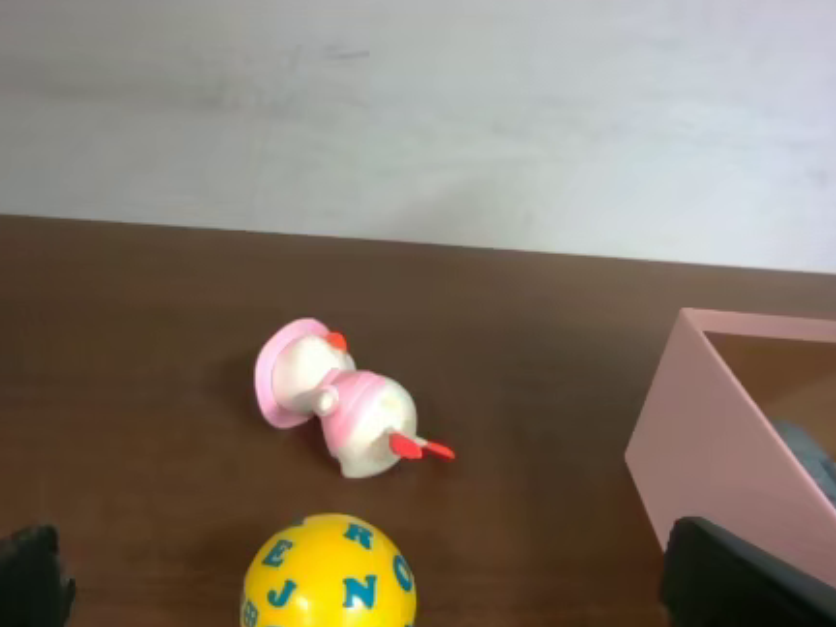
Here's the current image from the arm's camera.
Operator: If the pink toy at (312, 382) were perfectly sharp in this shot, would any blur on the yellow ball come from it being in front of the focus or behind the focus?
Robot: in front of the focus
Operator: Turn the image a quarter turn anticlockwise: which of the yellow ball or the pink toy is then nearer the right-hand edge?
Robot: the yellow ball
